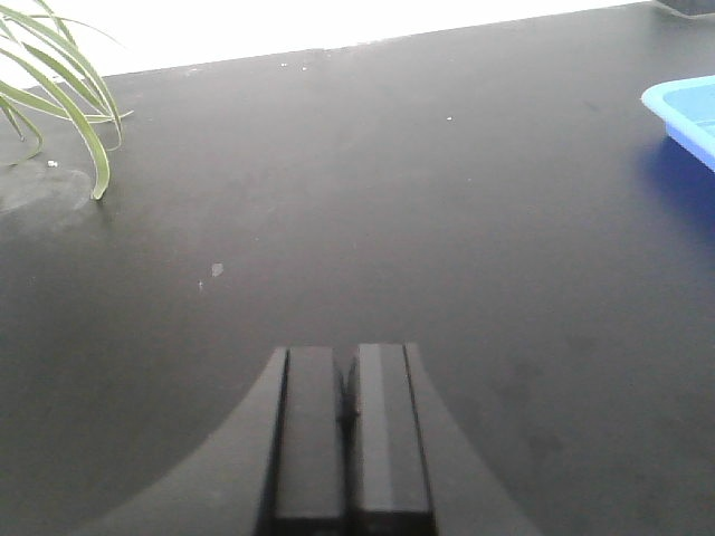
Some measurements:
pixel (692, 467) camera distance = 22.2 centimetres
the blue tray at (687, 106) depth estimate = 44.9 centimetres
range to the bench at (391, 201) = 42.1 centimetres
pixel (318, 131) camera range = 54.3 centimetres
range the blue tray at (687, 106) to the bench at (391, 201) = 25.6 centimetres
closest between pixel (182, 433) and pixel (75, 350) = Pixel (182, 433)
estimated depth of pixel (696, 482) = 21.7 centimetres
